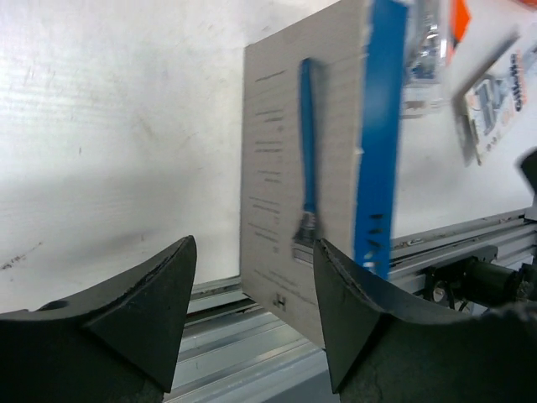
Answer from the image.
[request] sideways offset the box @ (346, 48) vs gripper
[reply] 43 millimetres right
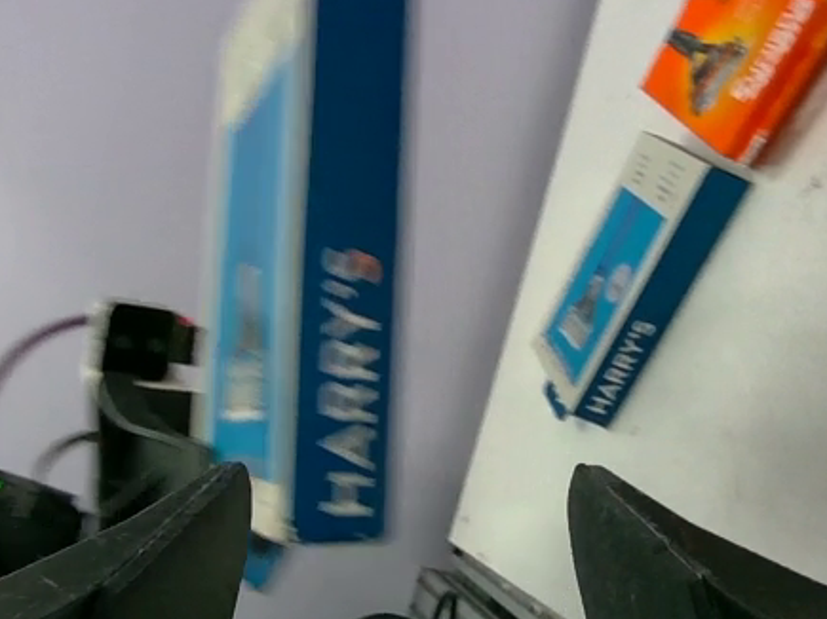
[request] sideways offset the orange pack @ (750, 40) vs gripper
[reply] 216 millimetres right
